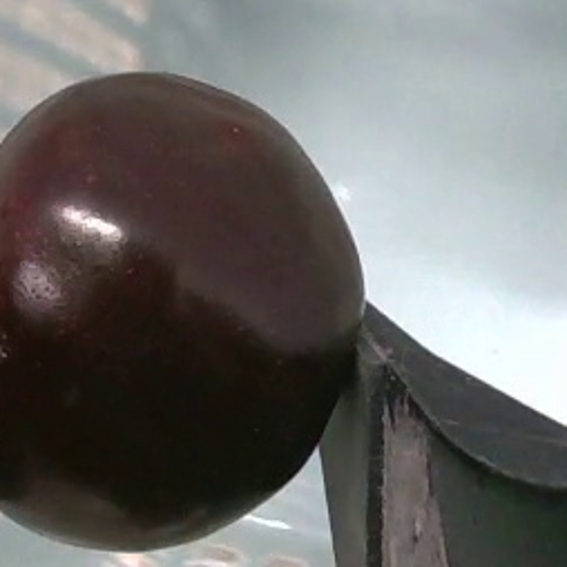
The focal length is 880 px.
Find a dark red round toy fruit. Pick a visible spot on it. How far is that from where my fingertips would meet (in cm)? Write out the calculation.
Where the fingertips would meet: at (161, 289), depth: about 14.9 cm
Dark red round toy fruit: at (139, 311), depth: about 9.9 cm
Ahead = object depth - fingertip depth = 9.9 - 14.9 = -5.0 cm
Right of the fingertips: about -0.1 cm
Down from the fingertips: about -0.3 cm
Straight-line distance = sqrt(ahead^2 + right^2 + down^2) = sqrt((-5.0)^2 + (-0.1)^2 + (-0.3)^2) = 5.0 cm
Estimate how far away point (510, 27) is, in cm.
30.6
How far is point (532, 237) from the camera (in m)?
0.297
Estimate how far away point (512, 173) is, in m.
0.301
